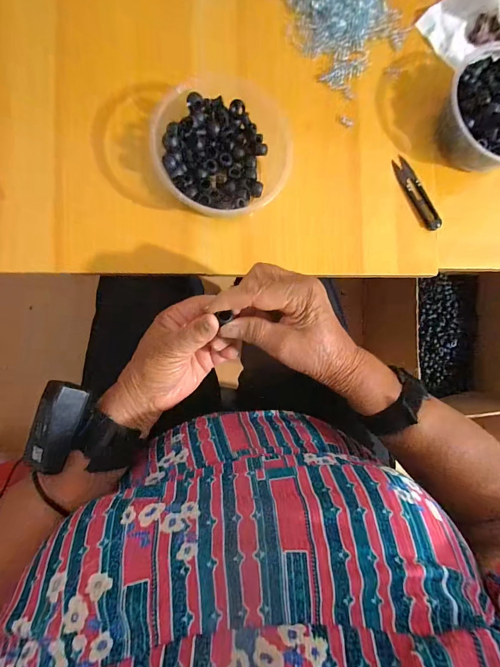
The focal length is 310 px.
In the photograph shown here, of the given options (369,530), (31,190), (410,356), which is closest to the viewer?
(369,530)

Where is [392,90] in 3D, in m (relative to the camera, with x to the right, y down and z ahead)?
(0.187, -0.317, 0.406)

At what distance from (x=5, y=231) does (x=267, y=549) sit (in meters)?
0.396

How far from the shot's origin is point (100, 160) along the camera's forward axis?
13.88 inches

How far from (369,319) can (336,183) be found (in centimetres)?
42.3

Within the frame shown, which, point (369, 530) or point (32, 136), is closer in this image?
point (369, 530)

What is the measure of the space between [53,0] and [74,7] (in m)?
0.022

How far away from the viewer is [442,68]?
0.411 m

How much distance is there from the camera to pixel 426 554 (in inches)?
7.08

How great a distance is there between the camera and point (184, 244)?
0.365 m

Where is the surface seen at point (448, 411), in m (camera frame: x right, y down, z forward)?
(0.173, 0.068, 0.271)

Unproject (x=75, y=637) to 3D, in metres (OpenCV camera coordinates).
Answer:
(-0.085, 0.147, 0.151)

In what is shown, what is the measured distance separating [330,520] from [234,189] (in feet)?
1.091

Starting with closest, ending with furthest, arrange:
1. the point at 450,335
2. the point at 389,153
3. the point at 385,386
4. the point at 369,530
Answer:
the point at 369,530, the point at 385,386, the point at 389,153, the point at 450,335

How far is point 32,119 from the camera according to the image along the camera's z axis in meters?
0.344

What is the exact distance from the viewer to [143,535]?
191mm

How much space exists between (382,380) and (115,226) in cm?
32.7

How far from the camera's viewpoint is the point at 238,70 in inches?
15.03

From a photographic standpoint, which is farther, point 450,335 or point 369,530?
point 450,335

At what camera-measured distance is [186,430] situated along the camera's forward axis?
0.323 m

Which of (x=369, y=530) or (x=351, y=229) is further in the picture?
(x=351, y=229)

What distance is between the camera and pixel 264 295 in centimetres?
24.9

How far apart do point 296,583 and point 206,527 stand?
0.198ft
